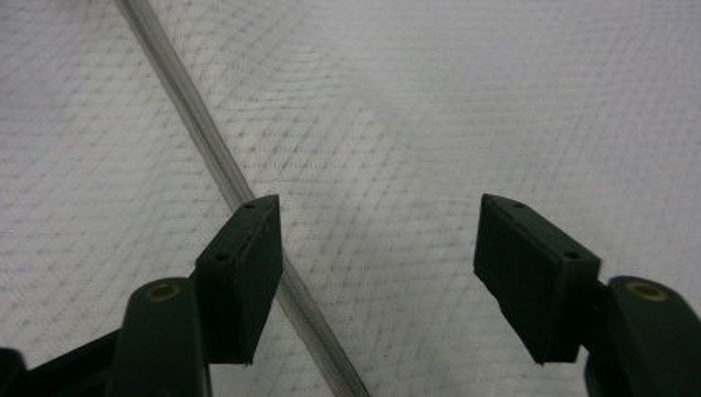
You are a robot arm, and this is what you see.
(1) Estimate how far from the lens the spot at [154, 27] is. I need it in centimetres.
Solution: About 14.6 cm from the camera.
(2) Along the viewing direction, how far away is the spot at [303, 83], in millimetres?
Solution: Roughly 151 mm.
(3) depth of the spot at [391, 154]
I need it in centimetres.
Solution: Around 14.6 cm.
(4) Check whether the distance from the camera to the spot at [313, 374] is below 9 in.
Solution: yes
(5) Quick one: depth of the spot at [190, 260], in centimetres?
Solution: The depth is 11.8 cm.
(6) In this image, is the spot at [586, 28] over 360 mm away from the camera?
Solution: no
